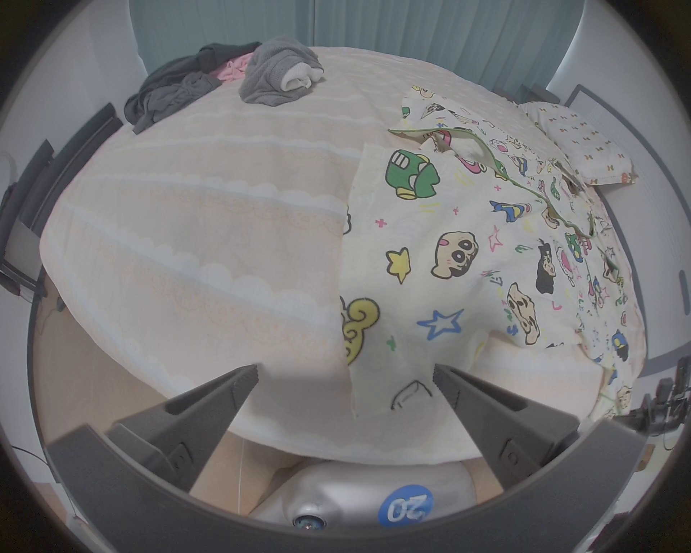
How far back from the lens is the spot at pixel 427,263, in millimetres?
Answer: Depth: 118 millimetres.
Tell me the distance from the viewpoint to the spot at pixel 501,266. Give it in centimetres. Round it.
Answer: Maybe 12 centimetres.
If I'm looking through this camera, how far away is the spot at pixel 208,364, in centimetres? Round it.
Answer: Approximately 9 centimetres.
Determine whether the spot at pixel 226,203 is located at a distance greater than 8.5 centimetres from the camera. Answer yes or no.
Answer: Yes.
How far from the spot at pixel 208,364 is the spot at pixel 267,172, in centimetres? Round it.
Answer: The distance is about 15 centimetres.
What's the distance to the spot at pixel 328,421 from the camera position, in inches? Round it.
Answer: Roughly 3 inches from the viewpoint.
